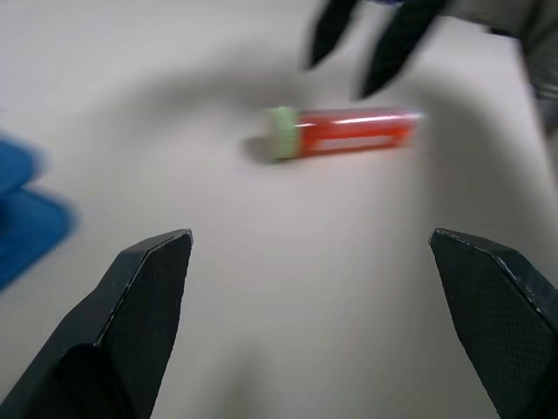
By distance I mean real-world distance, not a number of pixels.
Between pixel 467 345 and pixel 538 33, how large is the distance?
1025 millimetres

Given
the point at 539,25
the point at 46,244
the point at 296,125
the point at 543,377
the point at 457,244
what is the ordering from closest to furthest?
the point at 543,377 < the point at 457,244 < the point at 46,244 < the point at 296,125 < the point at 539,25

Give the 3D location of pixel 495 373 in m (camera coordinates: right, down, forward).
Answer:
(0.044, 0.033, 0.070)

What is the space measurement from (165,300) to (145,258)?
0.046 feet

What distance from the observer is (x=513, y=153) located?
28.4 cm

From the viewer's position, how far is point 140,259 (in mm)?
71

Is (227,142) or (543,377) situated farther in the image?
(227,142)

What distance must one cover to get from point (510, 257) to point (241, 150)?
200mm

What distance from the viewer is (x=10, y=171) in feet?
0.542

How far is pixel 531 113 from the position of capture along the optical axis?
1.099 feet

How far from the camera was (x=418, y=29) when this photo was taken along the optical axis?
0.589 ft

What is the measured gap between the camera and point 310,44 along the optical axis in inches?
9.71

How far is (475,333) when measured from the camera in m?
0.078

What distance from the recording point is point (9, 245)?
0.170 meters

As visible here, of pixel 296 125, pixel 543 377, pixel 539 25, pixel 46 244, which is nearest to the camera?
pixel 543 377

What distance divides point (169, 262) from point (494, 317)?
0.072m

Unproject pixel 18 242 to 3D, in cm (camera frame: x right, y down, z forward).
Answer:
(-13.3, 1.7, 17.4)

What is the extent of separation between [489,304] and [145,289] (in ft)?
0.233

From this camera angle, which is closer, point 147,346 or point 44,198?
point 147,346

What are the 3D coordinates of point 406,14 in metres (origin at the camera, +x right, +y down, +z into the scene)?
(0.065, -0.102, 0.180)

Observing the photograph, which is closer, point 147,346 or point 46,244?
point 147,346

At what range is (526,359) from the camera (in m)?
0.062
